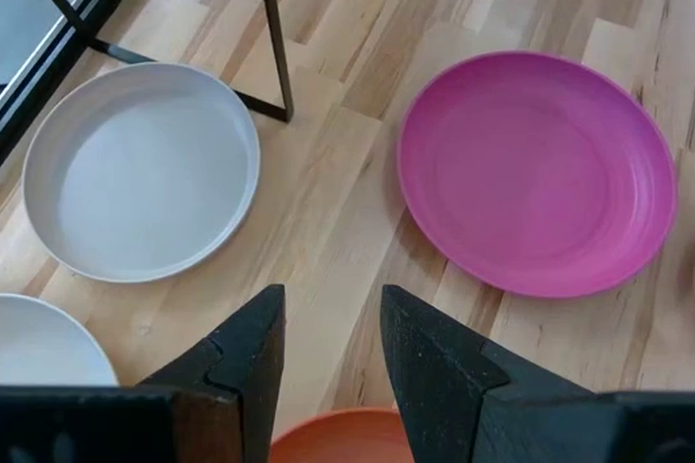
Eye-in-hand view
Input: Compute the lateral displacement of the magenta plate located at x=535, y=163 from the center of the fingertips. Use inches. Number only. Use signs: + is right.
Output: 6.8
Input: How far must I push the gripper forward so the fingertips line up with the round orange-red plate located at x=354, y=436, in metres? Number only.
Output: 0.112
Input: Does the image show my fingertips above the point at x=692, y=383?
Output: yes
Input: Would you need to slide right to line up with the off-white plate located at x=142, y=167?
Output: no
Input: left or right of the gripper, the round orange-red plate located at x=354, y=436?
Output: right
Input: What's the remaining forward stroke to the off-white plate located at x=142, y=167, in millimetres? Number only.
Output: 249
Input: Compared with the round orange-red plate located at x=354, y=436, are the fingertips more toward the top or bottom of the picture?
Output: top
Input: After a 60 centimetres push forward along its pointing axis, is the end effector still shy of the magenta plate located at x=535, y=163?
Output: no
